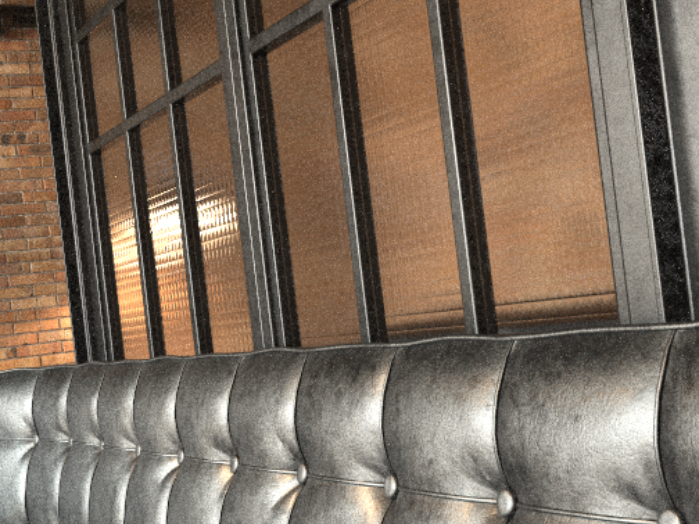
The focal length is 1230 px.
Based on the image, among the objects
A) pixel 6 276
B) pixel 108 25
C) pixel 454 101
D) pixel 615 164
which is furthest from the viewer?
pixel 6 276

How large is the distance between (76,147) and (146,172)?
48 cm

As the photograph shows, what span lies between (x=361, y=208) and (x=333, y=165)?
0.39ft

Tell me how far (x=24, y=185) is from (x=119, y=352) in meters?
4.45

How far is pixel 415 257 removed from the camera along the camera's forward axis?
1.93 meters

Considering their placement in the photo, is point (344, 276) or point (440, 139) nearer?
point (440, 139)

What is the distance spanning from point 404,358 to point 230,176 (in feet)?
4.73

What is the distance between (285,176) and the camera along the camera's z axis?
7.54 feet

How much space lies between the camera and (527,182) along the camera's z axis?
1666 mm

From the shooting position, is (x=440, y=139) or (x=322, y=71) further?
(x=322, y=71)

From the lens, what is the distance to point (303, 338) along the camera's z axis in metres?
2.29

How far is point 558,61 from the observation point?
5.23 feet

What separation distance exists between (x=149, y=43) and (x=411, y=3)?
1.14 m

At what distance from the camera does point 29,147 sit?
294 inches

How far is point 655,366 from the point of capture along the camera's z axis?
2.75ft

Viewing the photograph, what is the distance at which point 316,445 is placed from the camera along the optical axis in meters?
1.24

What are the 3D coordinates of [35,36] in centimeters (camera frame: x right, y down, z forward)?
(-195, -140, 755)

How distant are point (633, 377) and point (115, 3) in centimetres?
238

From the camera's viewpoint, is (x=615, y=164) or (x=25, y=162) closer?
(x=615, y=164)

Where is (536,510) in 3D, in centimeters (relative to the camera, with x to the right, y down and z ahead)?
(14, 18, 92)

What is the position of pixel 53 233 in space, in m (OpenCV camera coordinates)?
(-1.82, -0.18, 7.48)

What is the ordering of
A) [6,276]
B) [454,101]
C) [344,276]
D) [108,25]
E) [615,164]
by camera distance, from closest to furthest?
[615,164] < [454,101] < [344,276] < [108,25] < [6,276]

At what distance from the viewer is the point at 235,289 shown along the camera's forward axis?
2547mm
